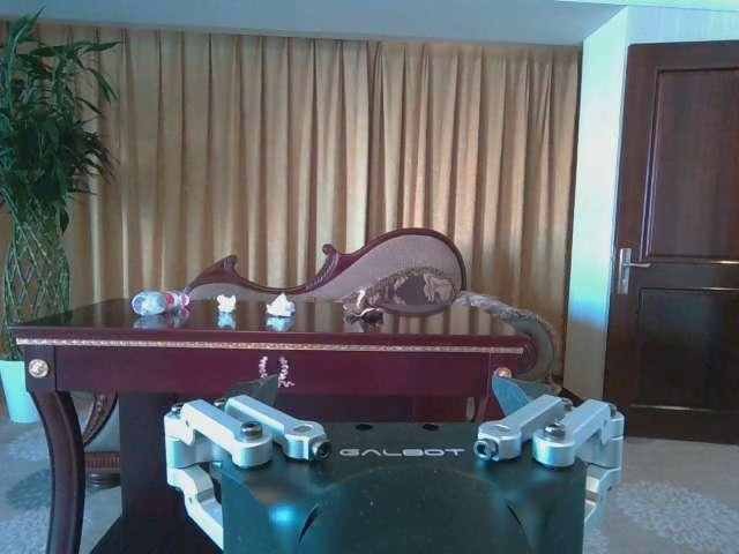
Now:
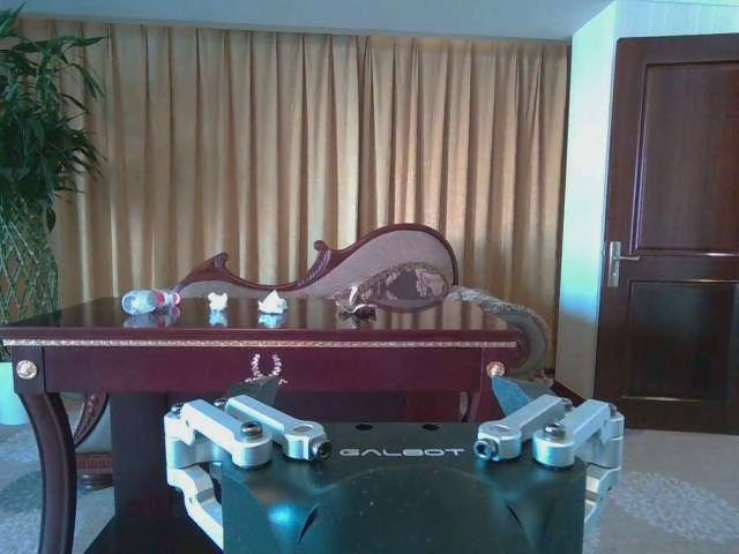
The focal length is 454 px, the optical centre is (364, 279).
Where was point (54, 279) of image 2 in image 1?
[66, 280]
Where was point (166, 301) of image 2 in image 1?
[176, 303]
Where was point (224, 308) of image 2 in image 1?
[233, 310]
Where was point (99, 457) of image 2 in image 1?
[108, 456]
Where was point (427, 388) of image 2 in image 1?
[434, 393]
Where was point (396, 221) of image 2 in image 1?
[405, 225]
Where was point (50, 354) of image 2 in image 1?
[61, 354]
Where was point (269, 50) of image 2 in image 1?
[280, 55]
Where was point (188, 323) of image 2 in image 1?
[197, 325]
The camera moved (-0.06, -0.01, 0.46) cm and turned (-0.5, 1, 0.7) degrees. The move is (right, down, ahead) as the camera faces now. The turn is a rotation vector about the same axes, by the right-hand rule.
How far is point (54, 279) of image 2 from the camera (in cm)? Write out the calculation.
In image 1: (66, 280)
Lens distortion: small
Corrected for the turn = (66, 280) rotated by (0.5, -1, -0.7) degrees = (55, 280)
Parallax in x = 55 − 54 = 1 px, too small to triangulate
Estimated depth ≈ 252.1 cm
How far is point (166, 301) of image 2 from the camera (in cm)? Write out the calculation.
In image 1: (176, 303)
Lens distortion: small
Corrected for the turn = (176, 303) rotated by (0.5, -1, -0.7) degrees = (167, 302)
Parallax in x = 167 − 166 = 1 px, too small to triangulate
Estimated depth ≈ 122.8 cm
